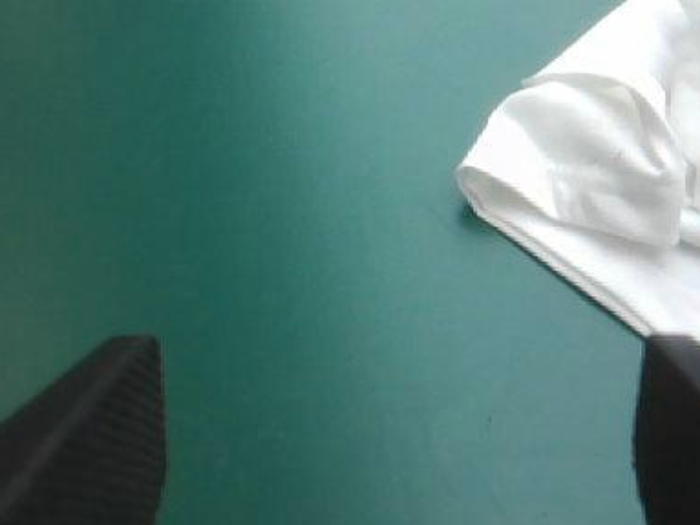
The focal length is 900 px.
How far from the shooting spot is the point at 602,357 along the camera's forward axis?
0.305 m

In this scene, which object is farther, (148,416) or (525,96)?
(525,96)

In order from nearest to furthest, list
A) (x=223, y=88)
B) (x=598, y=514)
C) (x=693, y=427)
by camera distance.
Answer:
(x=693, y=427)
(x=598, y=514)
(x=223, y=88)

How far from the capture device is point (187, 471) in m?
0.300

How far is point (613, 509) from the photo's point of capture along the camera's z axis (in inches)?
10.99

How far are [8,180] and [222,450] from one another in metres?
0.153

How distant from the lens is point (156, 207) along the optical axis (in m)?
0.360

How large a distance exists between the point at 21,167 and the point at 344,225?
0.454 feet

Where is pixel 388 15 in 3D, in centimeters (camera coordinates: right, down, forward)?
(1.7, -11.4, 40.8)

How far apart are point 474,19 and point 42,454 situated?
1.137 ft

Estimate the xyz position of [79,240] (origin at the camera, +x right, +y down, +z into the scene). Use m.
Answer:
(-0.103, -0.009, 0.355)

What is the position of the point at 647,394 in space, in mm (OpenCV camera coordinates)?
(37, 16, 115)

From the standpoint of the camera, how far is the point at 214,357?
0.321m

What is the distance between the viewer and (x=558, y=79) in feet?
1.146

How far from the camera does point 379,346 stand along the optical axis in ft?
1.038

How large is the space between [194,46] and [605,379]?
0.765 feet

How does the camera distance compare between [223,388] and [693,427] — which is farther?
[223,388]

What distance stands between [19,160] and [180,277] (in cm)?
9.6

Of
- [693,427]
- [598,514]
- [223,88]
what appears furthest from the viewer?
[223,88]

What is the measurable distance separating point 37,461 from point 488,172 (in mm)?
261

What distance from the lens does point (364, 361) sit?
31.4cm

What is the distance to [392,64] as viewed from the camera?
0.390 metres

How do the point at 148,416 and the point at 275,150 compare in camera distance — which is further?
the point at 275,150
